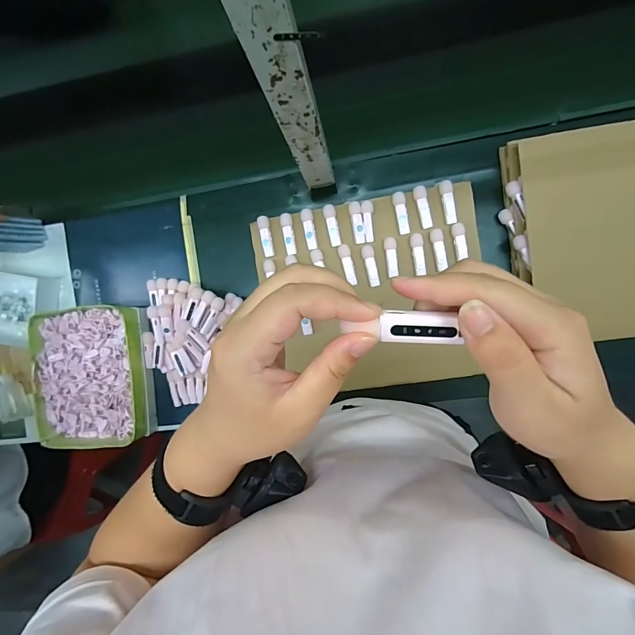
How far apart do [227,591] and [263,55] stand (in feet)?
1.171

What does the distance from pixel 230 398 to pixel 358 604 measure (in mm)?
123

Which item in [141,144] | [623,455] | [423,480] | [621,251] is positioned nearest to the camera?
[623,455]

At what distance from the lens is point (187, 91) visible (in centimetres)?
58.0

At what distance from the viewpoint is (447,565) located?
194 millimetres

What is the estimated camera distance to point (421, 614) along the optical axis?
176 millimetres

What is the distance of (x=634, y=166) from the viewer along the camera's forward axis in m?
0.498

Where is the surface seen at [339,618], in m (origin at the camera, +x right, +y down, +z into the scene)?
(0.011, 0.147, 0.175)

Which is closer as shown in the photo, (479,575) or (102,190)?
(479,575)

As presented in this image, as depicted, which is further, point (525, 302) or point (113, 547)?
point (113, 547)

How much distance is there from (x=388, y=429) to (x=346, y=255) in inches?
11.80

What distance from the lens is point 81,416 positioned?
618mm

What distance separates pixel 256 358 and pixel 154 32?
2.707 feet

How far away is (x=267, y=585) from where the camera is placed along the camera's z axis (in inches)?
7.36

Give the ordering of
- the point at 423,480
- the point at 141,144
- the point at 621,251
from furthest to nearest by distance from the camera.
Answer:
the point at 141,144
the point at 621,251
the point at 423,480

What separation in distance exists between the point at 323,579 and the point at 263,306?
5.86 inches

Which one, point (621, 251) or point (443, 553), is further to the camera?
point (621, 251)

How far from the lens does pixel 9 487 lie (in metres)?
0.809

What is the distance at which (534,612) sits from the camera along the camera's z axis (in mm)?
171

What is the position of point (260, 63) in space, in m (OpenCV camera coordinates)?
(-0.045, -0.201, 0.282)

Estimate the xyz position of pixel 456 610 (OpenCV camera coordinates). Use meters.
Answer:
(0.068, 0.144, 0.176)

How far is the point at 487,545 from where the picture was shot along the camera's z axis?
20.1 centimetres

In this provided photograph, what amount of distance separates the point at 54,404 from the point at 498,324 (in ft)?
2.354
